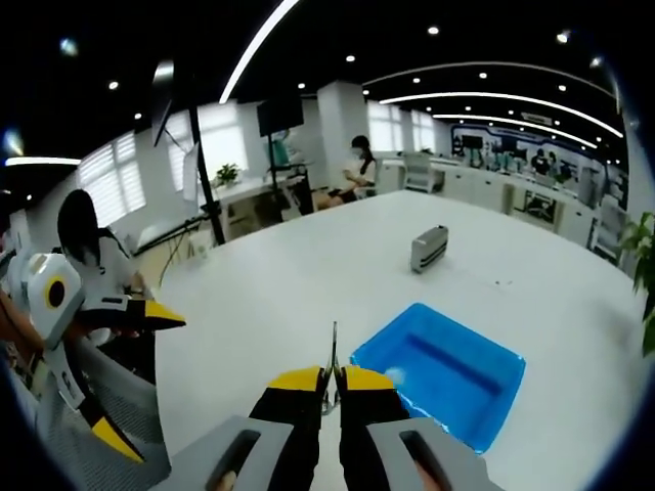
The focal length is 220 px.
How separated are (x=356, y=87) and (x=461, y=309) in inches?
183.29

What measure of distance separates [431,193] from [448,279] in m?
2.607

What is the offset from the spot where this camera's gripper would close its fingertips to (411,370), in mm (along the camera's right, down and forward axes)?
(94, 69, 98)

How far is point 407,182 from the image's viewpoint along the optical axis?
2794 mm

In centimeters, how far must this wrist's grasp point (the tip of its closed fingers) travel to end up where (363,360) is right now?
9.5

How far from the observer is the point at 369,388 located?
0.078 m

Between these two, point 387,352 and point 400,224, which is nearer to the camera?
point 387,352

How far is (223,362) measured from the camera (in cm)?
25.8

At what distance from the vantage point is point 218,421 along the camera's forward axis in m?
0.176

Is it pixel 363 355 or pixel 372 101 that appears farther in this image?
pixel 372 101

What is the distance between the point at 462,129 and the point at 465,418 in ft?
24.124

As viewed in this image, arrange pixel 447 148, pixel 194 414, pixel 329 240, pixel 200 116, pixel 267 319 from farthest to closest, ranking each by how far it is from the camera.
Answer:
1. pixel 447 148
2. pixel 200 116
3. pixel 329 240
4. pixel 267 319
5. pixel 194 414

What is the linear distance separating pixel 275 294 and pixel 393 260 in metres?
0.256

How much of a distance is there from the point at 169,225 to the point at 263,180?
1.799 metres

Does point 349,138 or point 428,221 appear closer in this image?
point 428,221

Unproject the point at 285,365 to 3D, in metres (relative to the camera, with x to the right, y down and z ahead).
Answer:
(-0.058, 0.134, 0.254)

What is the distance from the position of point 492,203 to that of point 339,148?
295.3cm

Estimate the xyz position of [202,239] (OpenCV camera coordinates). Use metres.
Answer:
(-0.357, -0.063, 0.530)

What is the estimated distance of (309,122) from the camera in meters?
4.160

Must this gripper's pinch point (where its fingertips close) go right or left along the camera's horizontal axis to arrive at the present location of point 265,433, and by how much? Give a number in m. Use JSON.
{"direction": "left", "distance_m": 0.023}

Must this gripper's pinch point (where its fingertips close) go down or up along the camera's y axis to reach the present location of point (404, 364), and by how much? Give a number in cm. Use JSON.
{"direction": "down", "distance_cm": 6.3}

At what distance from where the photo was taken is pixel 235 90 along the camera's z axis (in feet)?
9.572

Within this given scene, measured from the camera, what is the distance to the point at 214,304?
0.379 meters

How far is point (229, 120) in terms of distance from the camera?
3.314 m

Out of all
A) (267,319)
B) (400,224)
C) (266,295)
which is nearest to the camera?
(267,319)

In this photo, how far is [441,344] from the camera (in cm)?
23.3

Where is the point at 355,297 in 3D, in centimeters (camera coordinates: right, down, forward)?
(4.4, 6.0, 36.5)
